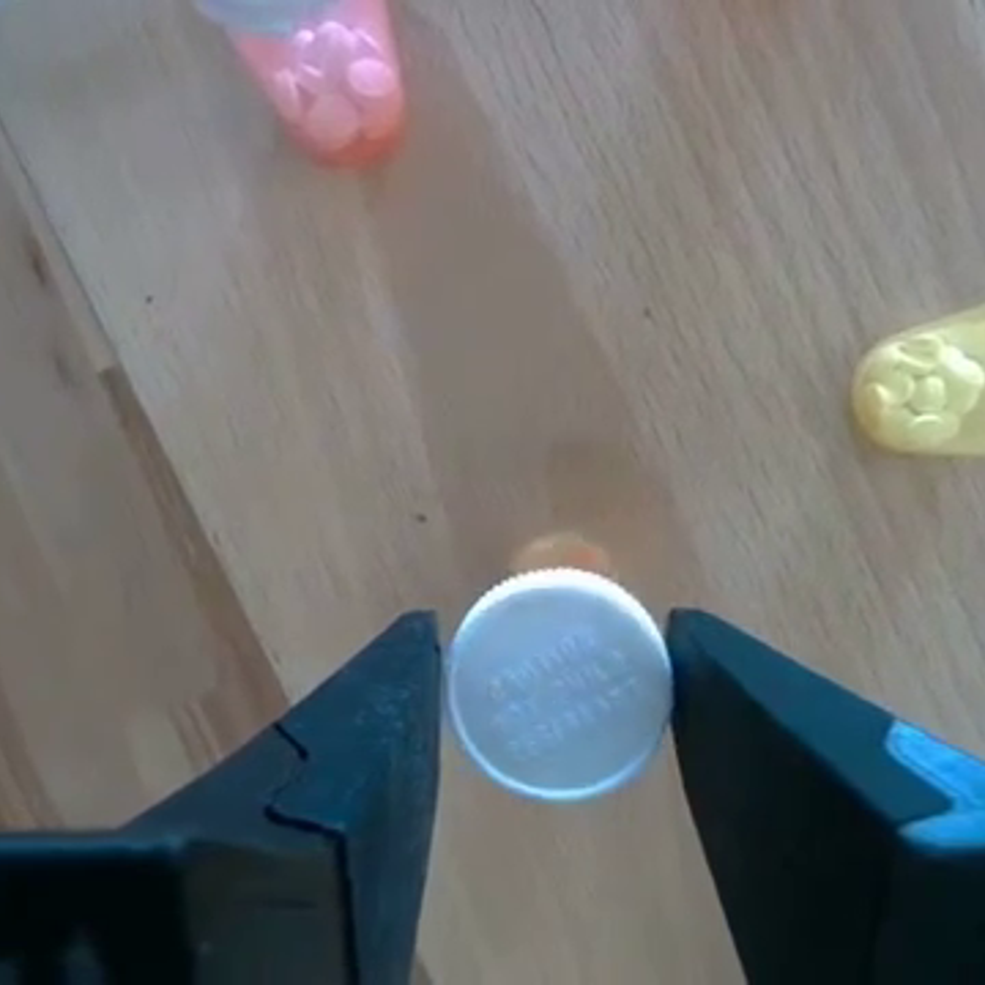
In this image, the depth of the white-capped red-pink medicine bottle is roughly 10 cm.
